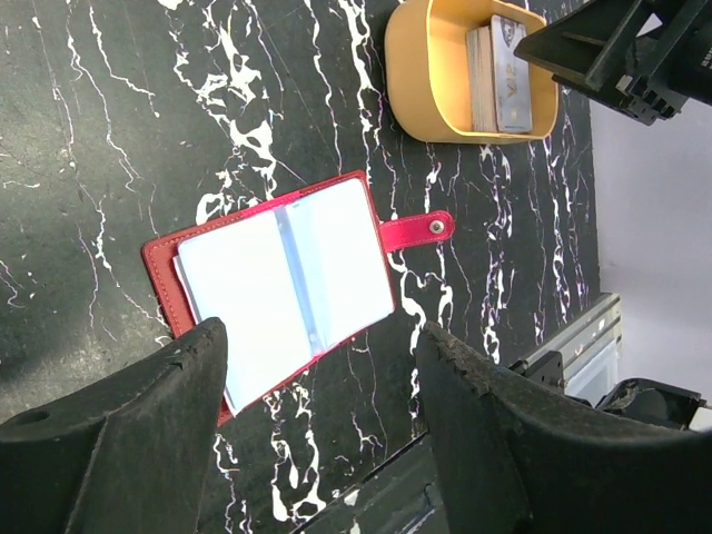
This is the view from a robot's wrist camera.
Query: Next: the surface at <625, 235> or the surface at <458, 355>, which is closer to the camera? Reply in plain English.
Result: The surface at <458, 355> is closer.
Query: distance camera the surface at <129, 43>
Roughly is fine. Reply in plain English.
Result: About 22 centimeters.
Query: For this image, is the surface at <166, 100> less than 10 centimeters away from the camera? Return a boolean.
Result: false
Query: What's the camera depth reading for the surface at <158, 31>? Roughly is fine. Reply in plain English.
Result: Maybe 23 centimeters.
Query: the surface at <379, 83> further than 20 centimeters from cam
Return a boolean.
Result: true
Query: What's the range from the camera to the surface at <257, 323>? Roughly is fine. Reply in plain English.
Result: Approximately 26 centimeters.
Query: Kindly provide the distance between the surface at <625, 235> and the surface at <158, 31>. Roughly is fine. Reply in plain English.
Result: Around 62 centimeters.
